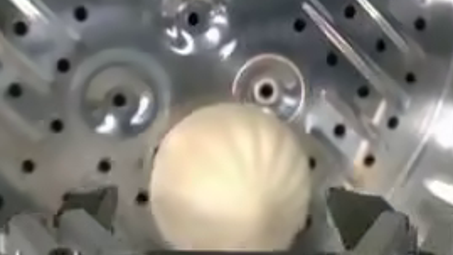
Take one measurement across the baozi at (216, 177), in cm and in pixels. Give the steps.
Physical span ≈ 7.3 cm
Endpoints: (150, 177), (312, 177)
Apparent span = 312 − 150 = 162 px
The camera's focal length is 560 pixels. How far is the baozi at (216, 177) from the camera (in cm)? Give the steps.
Depth = focal length × physical span ÷ apparent span = 560 × 7.3 ÷ 162 = 25.2 cm
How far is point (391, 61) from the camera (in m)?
0.283
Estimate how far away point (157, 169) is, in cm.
25.5
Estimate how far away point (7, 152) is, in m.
0.257
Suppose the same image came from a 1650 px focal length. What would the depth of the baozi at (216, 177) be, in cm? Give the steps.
Depth = focal length × physical span ÷ apparent span = 1650 × 7.3 ÷ 162 = 74.4 cm
